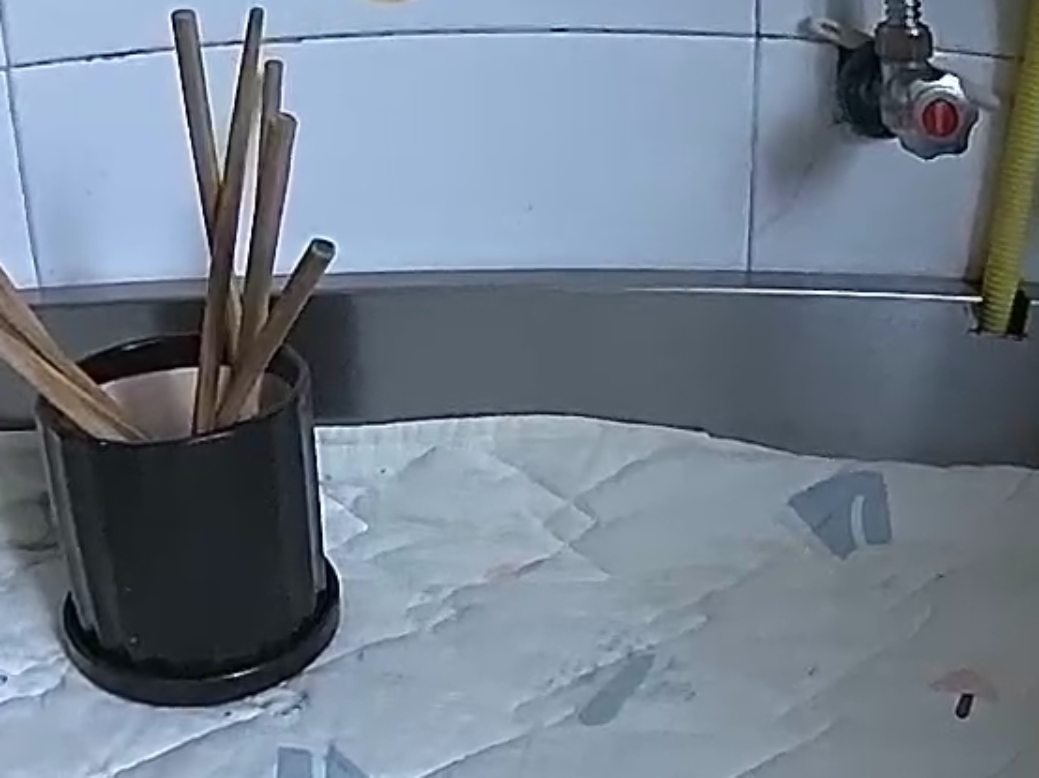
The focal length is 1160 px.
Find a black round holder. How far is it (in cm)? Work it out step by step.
Position in the image: (203, 593)
Endpoints: (64, 555), (320, 516)
Size in the image = √((320 - 64)² + (555 - 516)²) = 259 px
True size ≈ 9.7 cm
Distance = focal length · true size / size in the image = 1160 · 9.7 / 259 = 43.4 cm
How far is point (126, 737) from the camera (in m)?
0.42
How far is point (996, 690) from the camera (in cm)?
39.7
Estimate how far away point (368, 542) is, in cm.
51.9
